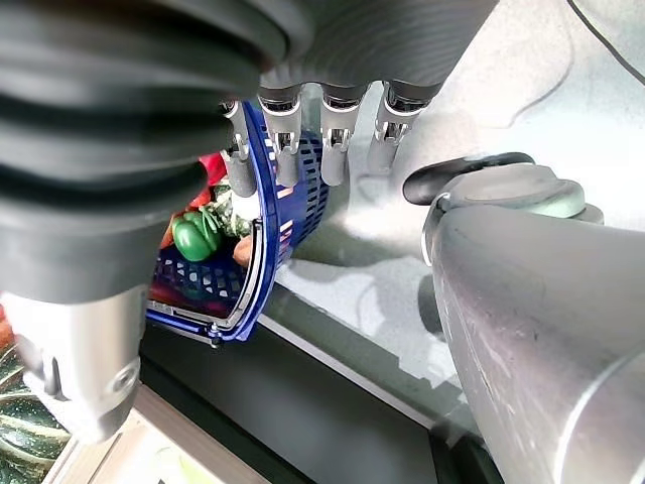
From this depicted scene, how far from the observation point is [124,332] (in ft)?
0.25

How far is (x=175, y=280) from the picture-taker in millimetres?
547

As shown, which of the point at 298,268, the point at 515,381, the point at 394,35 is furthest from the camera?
the point at 298,268

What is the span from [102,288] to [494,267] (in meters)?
0.15

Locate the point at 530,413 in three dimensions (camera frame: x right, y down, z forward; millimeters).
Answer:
(65, 46, 93)

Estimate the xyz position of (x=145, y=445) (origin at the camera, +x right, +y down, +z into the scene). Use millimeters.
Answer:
(-247, 287, 487)

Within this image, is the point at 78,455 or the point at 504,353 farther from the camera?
the point at 78,455

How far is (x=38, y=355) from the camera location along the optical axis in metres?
0.07

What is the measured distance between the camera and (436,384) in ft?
2.45

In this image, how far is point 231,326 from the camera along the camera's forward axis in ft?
1.38

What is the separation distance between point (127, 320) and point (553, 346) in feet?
0.38

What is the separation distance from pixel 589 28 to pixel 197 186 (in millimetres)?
704

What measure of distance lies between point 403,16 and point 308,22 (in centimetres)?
2.3

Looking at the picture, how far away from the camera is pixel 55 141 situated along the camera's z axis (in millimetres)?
44

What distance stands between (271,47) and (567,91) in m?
0.67

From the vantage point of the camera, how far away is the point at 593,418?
7.3 cm

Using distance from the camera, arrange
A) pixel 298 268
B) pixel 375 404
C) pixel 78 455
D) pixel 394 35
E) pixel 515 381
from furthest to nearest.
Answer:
pixel 298 268
pixel 375 404
pixel 78 455
pixel 515 381
pixel 394 35

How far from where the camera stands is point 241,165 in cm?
15.1

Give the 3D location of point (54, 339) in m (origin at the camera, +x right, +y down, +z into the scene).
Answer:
(-0.051, 0.017, 0.065)

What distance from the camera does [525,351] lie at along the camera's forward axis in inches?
3.97

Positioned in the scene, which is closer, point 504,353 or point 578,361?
point 578,361

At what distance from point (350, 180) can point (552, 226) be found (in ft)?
1.86

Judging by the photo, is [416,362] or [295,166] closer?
[295,166]
